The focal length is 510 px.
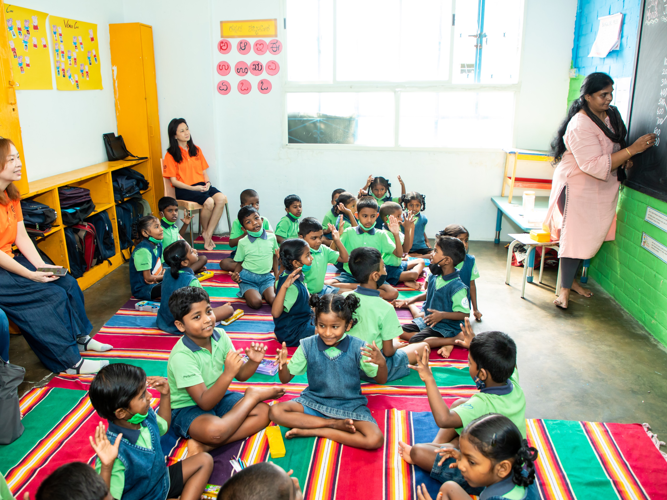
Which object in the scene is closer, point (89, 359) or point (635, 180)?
point (89, 359)

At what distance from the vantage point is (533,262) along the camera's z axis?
444cm

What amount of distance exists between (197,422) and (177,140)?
13.4 ft

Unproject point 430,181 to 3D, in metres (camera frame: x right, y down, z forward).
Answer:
(1.13, -0.79, 5.95)

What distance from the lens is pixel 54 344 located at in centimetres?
307

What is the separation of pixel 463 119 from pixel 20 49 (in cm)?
439

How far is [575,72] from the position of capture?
5334 millimetres

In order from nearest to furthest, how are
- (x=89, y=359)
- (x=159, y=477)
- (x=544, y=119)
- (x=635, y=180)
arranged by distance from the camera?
1. (x=159, y=477)
2. (x=89, y=359)
3. (x=635, y=180)
4. (x=544, y=119)

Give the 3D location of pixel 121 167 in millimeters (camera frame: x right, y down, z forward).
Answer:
(-2174, -850, 5269)

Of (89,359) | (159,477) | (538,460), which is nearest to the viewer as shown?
(159,477)

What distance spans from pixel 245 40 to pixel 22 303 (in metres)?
3.96

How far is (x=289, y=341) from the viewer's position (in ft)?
10.9

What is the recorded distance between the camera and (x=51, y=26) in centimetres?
457

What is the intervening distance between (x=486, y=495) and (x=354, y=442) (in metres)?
0.87

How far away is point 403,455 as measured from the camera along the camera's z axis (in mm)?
2278

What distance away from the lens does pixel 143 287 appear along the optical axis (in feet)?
13.5

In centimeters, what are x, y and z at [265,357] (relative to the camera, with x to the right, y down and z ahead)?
(-44, 69, 329)

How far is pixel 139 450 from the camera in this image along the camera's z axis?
1.74 metres

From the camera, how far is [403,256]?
14.4ft

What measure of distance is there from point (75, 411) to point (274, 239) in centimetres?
198

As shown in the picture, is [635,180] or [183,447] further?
[635,180]

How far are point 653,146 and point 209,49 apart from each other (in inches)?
179

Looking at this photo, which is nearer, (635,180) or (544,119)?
(635,180)
